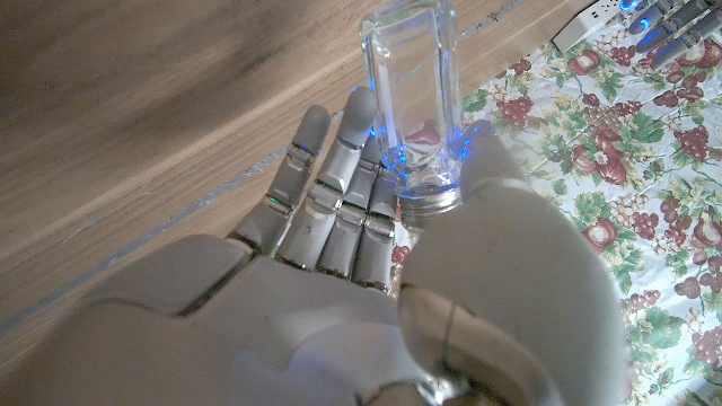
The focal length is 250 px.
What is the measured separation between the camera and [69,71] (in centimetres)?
11.0

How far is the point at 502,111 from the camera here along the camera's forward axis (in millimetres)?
593

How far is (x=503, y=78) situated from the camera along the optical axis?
614 mm

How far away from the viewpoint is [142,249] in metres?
0.271

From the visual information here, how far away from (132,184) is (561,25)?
821mm

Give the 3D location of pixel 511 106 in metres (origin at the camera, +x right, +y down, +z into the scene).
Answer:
(0.346, -0.230, 0.597)

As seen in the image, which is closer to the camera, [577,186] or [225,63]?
[225,63]

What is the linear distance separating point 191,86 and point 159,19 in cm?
3.9

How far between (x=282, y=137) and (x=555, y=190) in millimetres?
585

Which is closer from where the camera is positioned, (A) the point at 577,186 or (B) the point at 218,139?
(B) the point at 218,139

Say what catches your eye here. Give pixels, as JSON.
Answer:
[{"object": "salt shaker", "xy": [414, 90]}]

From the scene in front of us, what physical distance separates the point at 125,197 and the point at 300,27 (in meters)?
0.176

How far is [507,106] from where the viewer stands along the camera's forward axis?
59.6cm

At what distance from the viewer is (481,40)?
360 mm

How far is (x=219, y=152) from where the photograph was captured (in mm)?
216

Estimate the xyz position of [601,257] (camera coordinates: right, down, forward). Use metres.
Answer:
(0.499, 0.089, 0.533)

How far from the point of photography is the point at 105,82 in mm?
122

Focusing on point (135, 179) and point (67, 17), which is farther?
point (135, 179)
